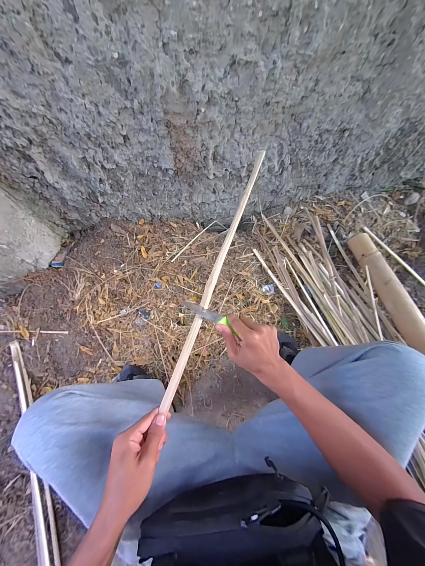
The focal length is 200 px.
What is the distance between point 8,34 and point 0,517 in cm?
130.8

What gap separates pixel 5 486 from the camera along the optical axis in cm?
65.1

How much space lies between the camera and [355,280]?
0.856 m

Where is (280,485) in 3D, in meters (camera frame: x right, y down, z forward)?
(0.091, 0.272, 0.267)

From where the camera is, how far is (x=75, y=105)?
550 millimetres

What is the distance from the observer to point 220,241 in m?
0.972

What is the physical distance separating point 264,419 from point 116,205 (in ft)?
3.054

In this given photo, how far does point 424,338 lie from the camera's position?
679 millimetres

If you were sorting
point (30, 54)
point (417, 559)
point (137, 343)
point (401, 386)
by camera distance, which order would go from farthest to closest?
point (137, 343), point (30, 54), point (401, 386), point (417, 559)

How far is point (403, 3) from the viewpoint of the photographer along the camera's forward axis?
0.471 m

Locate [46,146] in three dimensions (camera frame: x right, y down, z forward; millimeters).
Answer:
(-530, -437, 635)

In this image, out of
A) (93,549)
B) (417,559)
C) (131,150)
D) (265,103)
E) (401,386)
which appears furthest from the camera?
(131,150)

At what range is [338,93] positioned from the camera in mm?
614

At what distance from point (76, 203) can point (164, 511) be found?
980mm

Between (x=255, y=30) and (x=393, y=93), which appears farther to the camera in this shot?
(x=393, y=93)

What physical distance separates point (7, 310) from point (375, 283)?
1.534 meters

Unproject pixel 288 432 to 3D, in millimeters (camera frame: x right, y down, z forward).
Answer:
(157, 308, 410)

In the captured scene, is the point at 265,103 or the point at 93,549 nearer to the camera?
the point at 93,549

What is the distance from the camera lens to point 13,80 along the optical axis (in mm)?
493

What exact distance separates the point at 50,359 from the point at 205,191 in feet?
3.085

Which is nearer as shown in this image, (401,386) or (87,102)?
(401,386)

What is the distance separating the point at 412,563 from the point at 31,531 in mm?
981

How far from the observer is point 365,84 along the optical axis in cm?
60.3
